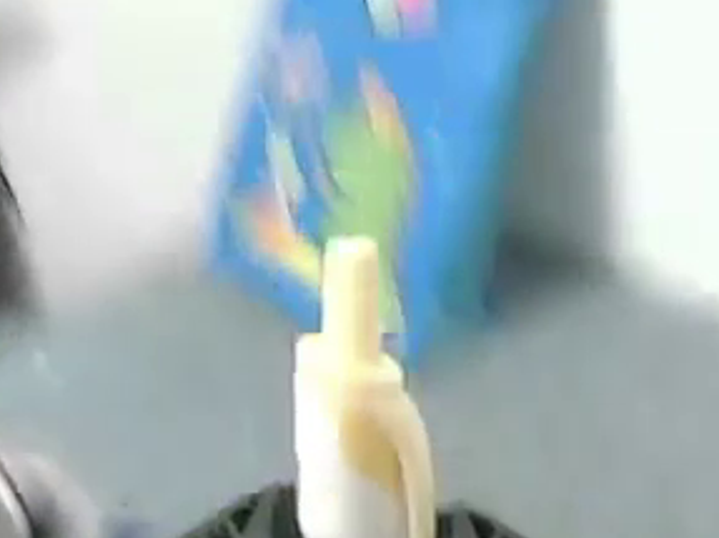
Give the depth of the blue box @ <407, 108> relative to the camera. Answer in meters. The camera is separated from the blue box @ <407, 108> by 0.602 meters.
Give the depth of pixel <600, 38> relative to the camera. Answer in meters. The camera is separated from pixel <600, 38> by 0.585 meters.
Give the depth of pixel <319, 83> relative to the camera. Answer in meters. The camera is separated from pixel <319, 83> by 0.646 meters.
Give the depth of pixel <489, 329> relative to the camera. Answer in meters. The camera is separated from pixel <489, 329> by 0.612 meters.
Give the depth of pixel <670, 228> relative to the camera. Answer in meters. The camera is separated from pixel <670, 228> by 0.604 meters.
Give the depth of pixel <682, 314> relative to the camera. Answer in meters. The camera is separated from pixel <682, 314> by 0.591 meters.
